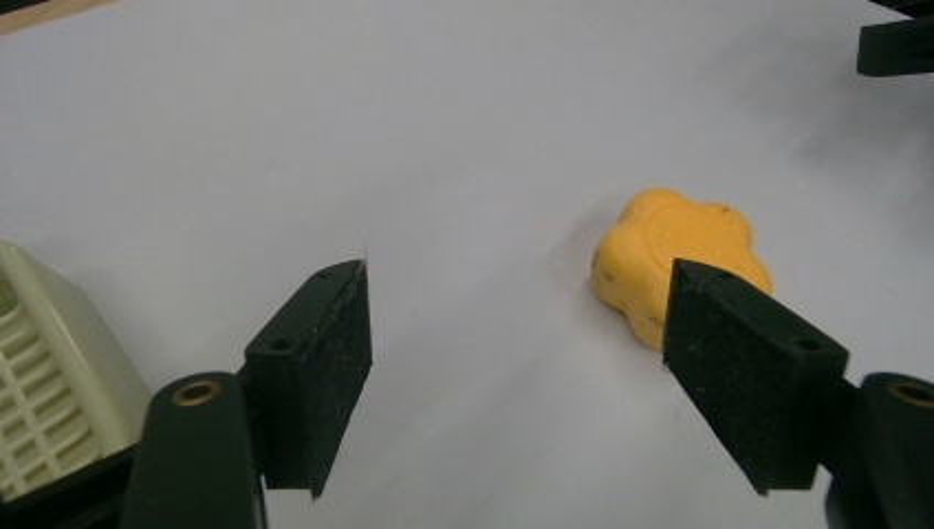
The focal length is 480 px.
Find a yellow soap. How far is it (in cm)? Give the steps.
Position in the image: (670, 225)
Edges: (600, 296), (745, 221)
Apparent size = √((745 - 600)² + (296 - 221)²) = 163 px
Real size ≈ 6.2 cm
Distance = focal length × real size / apparent size = 480 × 6.2 / 163 = 18.3 cm
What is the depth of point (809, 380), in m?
0.066
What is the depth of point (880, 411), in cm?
6.0
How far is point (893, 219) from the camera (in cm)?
23.3
